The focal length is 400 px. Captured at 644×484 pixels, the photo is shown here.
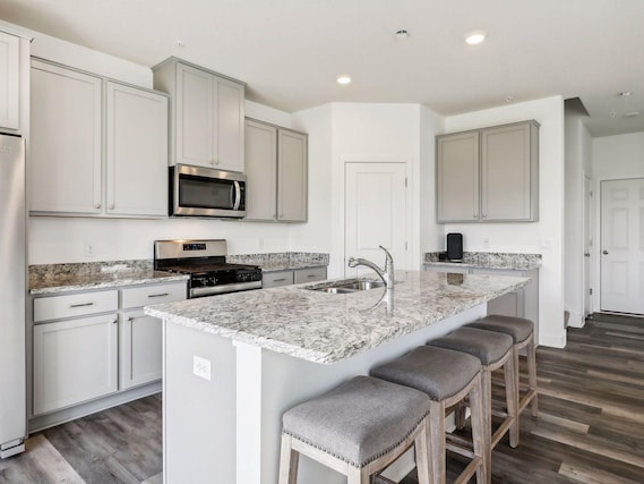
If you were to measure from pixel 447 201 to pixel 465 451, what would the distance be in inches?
131

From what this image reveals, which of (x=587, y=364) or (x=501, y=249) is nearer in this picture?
(x=587, y=364)

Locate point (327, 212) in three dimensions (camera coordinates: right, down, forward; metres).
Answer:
(0.06, -0.34, 4.57)

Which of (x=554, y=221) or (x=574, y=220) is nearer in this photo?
(x=554, y=221)

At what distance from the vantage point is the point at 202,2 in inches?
99.0

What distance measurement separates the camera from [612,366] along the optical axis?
147 inches

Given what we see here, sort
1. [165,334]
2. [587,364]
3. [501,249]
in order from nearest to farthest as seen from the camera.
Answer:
[165,334], [587,364], [501,249]

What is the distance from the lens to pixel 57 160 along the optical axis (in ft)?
9.03

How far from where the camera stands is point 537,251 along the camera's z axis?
445cm

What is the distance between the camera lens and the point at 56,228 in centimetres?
296

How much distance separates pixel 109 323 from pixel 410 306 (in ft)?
6.88

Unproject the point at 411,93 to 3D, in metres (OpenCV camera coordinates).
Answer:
(0.93, -1.54, 4.17)

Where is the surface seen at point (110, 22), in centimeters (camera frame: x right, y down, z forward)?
(-144, -150, 272)

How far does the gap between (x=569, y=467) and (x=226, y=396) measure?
1.88 metres

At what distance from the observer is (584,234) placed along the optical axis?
543 cm

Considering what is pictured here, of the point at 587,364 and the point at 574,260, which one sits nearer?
the point at 587,364

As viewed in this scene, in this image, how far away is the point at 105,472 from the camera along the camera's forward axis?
206 cm

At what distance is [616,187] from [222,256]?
5.75 metres

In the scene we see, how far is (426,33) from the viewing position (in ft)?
9.57

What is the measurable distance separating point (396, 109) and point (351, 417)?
394cm

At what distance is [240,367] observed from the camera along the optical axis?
1.32 meters

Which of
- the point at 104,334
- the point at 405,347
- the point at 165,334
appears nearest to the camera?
the point at 165,334

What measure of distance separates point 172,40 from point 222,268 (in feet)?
6.08
